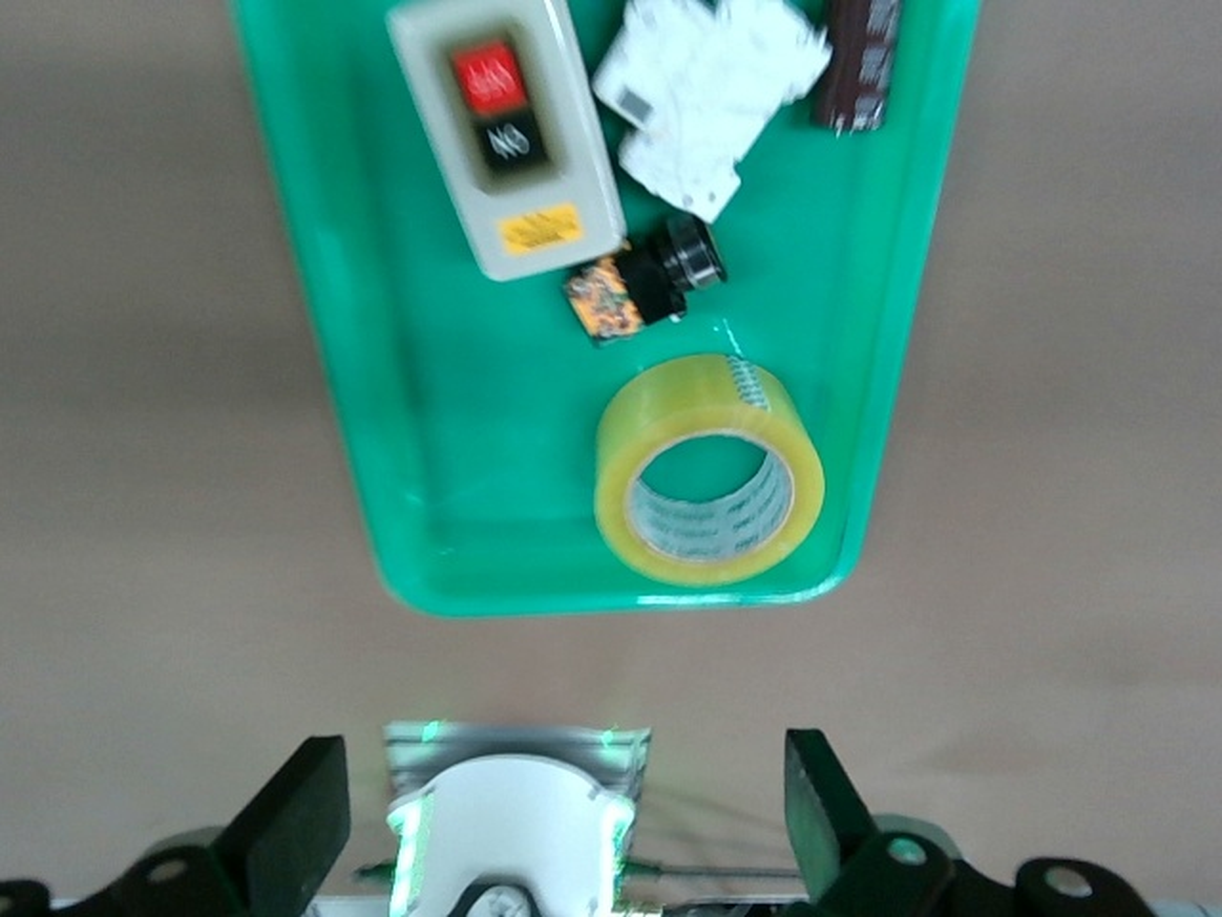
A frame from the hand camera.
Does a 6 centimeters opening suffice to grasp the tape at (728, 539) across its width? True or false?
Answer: false
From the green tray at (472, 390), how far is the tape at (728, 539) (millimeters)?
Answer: approximately 153 millimeters
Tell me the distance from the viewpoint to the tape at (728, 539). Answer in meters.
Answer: approximately 0.391 meters
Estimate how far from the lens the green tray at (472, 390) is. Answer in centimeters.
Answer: approximately 37.3 centimeters
